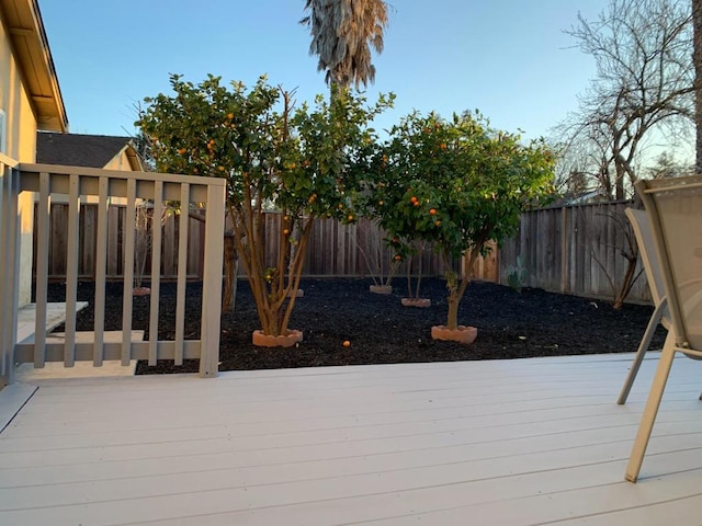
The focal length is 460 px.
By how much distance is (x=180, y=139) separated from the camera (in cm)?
326

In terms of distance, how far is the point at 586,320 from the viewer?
5121 mm

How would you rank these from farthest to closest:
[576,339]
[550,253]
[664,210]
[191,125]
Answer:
1. [550,253]
2. [576,339]
3. [191,125]
4. [664,210]

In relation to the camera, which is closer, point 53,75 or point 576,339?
point 576,339

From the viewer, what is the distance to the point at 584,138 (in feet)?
28.4

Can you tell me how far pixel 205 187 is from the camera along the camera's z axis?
2527 millimetres

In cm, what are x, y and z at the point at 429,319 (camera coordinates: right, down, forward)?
(87, 63, 514)

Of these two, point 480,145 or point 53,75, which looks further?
point 53,75

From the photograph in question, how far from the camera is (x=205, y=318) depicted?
8.20 ft

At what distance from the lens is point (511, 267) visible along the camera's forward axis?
852 centimetres

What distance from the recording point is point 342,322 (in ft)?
15.6

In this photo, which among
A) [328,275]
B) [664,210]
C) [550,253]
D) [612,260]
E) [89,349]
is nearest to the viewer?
[664,210]

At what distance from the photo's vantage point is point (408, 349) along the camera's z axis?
3.60m

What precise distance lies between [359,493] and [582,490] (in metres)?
0.68

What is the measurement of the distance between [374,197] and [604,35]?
657cm

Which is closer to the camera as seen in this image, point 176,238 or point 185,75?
point 185,75

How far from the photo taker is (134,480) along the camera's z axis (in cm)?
142

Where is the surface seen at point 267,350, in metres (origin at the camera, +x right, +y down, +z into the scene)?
(-0.62, 0.64, 3.42)

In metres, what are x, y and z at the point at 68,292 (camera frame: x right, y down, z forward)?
(-1.38, 0.14, 2.26)

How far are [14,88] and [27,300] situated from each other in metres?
2.34

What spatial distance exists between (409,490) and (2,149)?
4814 mm

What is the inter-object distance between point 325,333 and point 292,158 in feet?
5.48

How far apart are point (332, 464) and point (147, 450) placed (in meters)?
0.65
